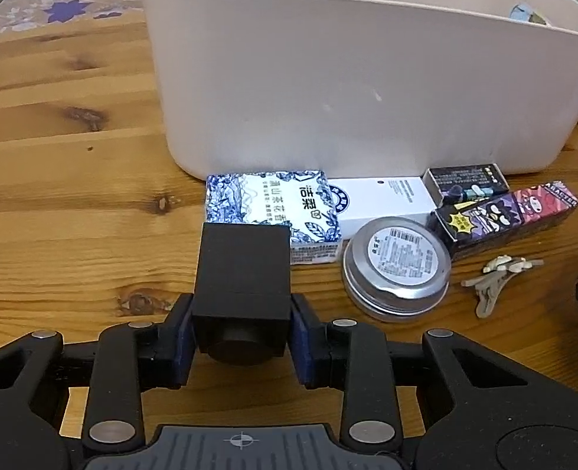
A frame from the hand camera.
the wooden bench @ column 8, row 189 depth: 23.4cm
the blue-and-white packet @ column 274, row 204 depth: 21.4cm
pixel column 159, row 407 depth: 16.6cm
pixel column 550, row 274 depth: 23.1cm
the round silver tin @ column 396, row 275 depth: 19.6cm
pixel column 216, row 164 depth: 22.9cm
camera depth of pixel column 255, row 167: 23.2cm
pixel column 506, row 200 camera distance: 23.2cm
